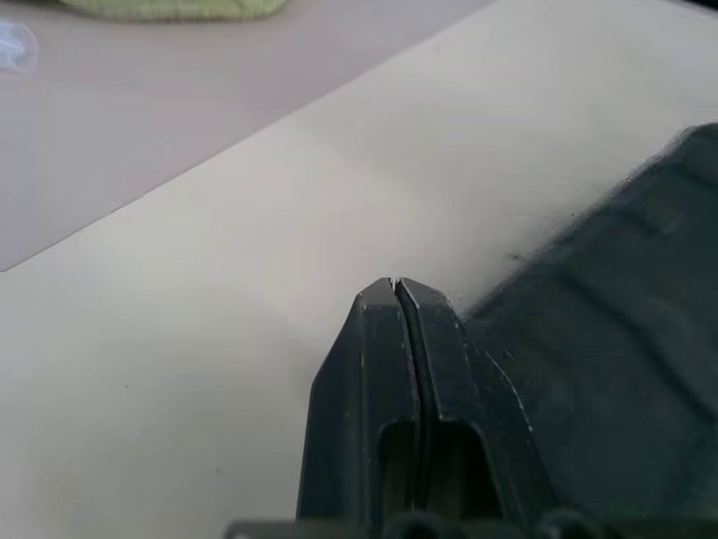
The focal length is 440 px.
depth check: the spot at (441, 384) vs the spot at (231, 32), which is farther the spot at (231, 32)
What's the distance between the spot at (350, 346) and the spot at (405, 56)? 25.4 cm
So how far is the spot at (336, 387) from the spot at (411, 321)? 1.7 cm
